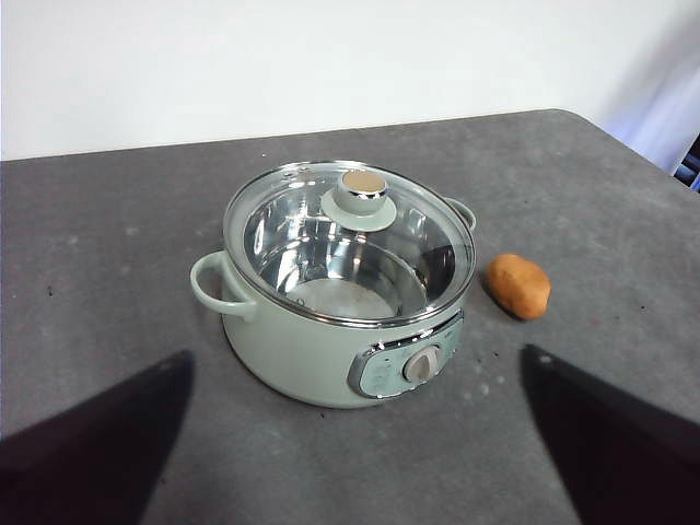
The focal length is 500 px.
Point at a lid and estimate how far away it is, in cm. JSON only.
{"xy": [348, 243], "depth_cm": 57.6}
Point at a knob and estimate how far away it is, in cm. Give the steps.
Pixel: (421, 366)
Edges: (409, 380), (440, 349)
Span in pixels = √((440 - 409)² + (380 - 349)²) = 44 px
Physical span ≈ 3.8 cm
Distance = focal length · physical span / span in pixels = 500 · 3.8 / 44 = 43.2 cm
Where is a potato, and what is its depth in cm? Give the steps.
Pixel: (518, 283)
Edges: (488, 266), (547, 303)
Span in pixels = √((547 - 488)² + (303 - 266)²) = 70 px
Physical span ≈ 8.6 cm
Distance = focal length · physical span / span in pixels = 500 · 8.6 / 70 = 61.4 cm
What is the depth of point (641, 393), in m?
0.56
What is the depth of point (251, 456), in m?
0.44
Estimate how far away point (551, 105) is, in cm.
113.4
